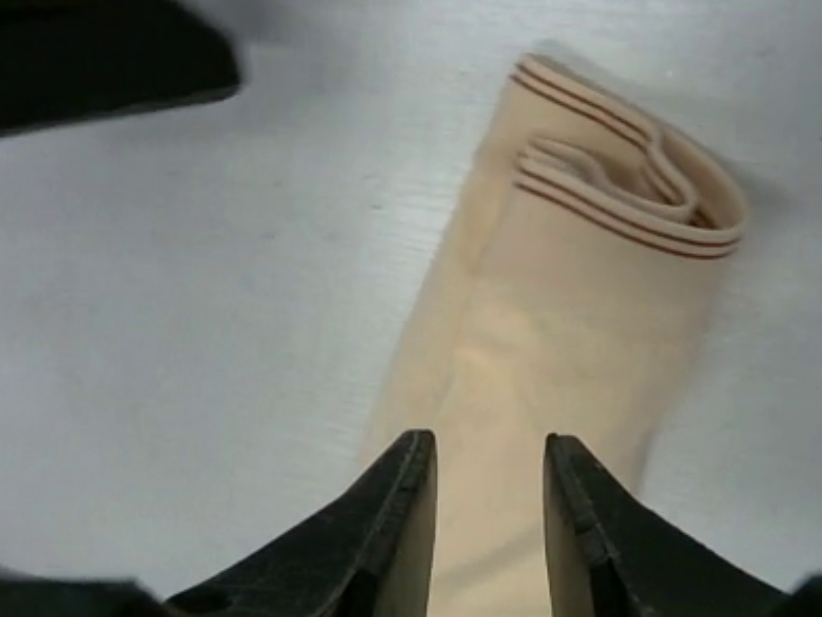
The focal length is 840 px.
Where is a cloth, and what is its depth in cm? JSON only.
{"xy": [563, 309], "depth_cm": 25.1}
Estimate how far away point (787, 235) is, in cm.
23.9
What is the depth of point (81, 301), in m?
0.327
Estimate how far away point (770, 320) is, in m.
0.249
